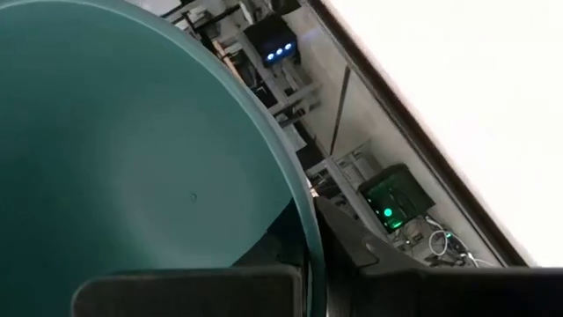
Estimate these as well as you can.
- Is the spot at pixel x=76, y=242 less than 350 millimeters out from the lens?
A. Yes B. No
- A.
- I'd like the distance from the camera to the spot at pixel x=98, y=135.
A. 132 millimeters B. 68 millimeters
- A.
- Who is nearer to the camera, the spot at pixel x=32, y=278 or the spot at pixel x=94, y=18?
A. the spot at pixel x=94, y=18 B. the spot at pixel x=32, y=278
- A.
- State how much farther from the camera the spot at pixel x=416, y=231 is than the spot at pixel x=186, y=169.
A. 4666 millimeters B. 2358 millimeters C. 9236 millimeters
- B.
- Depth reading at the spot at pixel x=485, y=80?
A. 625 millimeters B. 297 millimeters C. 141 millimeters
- B.
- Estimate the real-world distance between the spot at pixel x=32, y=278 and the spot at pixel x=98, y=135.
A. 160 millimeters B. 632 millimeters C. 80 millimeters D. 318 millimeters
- C.
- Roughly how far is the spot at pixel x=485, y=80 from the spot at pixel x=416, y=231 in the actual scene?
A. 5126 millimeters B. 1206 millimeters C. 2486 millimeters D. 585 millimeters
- C.
